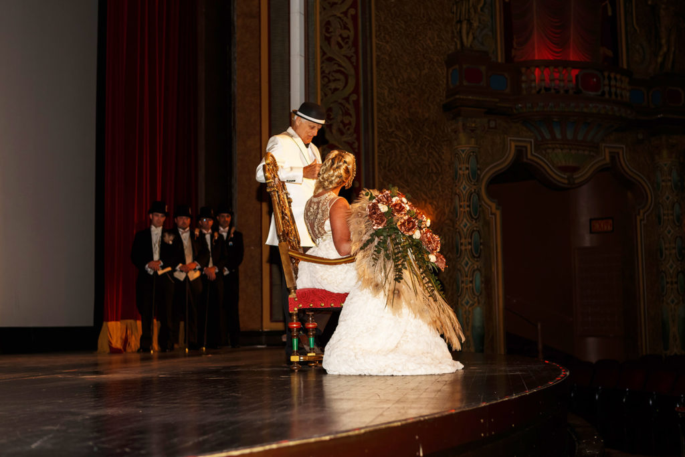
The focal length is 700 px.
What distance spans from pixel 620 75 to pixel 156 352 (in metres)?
7.47

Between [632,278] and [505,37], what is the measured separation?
13.5ft

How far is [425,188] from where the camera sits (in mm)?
9305

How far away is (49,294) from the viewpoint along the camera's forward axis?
23.4 ft

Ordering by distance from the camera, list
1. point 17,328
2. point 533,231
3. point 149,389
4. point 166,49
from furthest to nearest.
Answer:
point 533,231 → point 166,49 → point 17,328 → point 149,389

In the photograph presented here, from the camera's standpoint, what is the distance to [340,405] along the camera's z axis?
2.36 meters

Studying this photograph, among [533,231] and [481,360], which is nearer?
[481,360]

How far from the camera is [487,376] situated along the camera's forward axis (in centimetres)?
327

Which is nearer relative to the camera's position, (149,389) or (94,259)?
(149,389)

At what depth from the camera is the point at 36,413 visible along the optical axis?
233 cm

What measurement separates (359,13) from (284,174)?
508 centimetres

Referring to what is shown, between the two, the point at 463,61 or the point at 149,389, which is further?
the point at 463,61

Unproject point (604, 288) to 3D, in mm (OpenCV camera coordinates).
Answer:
(4412, 1003, 11836)

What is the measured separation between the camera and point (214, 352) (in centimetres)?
648

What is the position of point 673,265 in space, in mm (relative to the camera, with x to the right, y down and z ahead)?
(4884, 542, 10352)

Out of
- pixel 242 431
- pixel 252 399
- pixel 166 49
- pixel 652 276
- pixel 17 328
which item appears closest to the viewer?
pixel 242 431

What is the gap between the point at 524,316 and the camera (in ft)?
44.1

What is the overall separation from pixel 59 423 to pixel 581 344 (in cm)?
1156

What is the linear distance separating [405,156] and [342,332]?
18.8 ft

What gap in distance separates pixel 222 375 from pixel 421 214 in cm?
137

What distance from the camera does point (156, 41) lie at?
25.9 ft

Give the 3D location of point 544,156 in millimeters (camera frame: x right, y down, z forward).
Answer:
(2909, -1042, 10133)

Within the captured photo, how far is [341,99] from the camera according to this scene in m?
8.48
